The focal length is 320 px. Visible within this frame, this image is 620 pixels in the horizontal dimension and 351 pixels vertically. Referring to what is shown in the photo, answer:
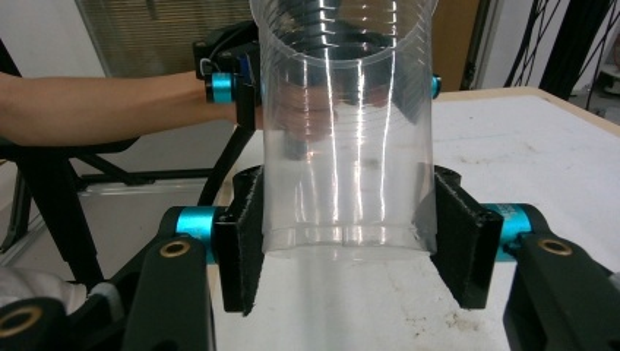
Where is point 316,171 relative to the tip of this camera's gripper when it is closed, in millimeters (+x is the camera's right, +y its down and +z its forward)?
(-7, -7, -26)

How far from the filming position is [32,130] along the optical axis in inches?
14.59

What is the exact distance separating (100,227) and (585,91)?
2.711 metres

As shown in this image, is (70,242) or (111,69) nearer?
(70,242)

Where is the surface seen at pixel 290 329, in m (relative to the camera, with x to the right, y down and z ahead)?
(-0.013, 0.108, 0.220)

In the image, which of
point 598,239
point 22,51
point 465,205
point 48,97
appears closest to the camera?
point 465,205

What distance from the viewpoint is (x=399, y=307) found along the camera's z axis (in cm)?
22.9

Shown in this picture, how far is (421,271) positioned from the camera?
0.255 meters

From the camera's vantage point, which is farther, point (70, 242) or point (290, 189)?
point (70, 242)

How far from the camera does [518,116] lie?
1.591 feet

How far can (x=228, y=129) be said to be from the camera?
1844 millimetres

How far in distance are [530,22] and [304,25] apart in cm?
134.0

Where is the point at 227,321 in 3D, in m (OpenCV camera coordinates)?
(-0.059, 0.105, 0.228)

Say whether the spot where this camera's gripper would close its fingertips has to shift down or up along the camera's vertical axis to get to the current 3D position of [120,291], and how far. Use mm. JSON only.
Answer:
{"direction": "down", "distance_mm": 20}

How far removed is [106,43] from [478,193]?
2.471 meters

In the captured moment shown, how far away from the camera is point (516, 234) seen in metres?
0.079

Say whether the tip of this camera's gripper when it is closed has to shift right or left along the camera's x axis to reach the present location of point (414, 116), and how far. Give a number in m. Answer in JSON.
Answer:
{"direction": "right", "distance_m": 0.021}

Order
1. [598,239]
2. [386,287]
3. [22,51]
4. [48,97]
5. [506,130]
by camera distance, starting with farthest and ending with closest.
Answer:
1. [22,51]
2. [506,130]
3. [48,97]
4. [598,239]
5. [386,287]

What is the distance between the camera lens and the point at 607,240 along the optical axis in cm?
27.1

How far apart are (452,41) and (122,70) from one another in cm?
212.4

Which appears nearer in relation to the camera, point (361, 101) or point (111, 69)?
point (361, 101)

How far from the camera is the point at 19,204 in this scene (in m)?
1.240

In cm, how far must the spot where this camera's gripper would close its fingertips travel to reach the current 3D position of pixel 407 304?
16.0

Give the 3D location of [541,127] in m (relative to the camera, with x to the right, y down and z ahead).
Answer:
(0.329, -0.067, 0.447)

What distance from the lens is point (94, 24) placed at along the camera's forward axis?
2.001m

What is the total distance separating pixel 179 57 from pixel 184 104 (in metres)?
2.123

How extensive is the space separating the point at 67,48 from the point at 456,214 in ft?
8.781
